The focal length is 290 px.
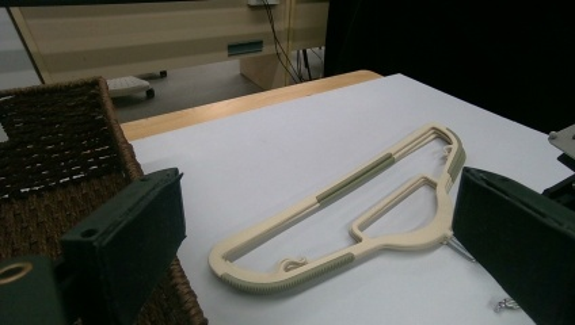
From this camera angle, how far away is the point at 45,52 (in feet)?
3.68

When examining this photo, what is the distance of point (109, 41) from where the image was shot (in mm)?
1221

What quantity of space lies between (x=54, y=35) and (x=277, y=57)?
1069 mm

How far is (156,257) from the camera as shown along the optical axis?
7.6 cm

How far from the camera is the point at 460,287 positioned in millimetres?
267

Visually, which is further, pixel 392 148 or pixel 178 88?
pixel 178 88

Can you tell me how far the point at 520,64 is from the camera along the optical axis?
82.8cm

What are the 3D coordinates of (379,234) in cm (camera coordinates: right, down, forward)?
(9.8, 7.8, 31.1)

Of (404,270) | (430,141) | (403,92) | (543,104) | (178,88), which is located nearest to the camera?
(404,270)

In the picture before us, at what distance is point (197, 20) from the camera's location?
4.506ft

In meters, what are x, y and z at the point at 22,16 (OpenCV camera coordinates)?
(-0.934, -0.513, 1.034)

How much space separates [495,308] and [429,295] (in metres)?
0.06

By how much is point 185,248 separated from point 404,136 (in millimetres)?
374

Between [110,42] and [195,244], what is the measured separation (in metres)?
1.28

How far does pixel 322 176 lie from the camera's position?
0.38m

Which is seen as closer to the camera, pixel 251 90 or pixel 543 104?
pixel 543 104

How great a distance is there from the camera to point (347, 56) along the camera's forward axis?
4.753ft

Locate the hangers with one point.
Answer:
(351, 217)
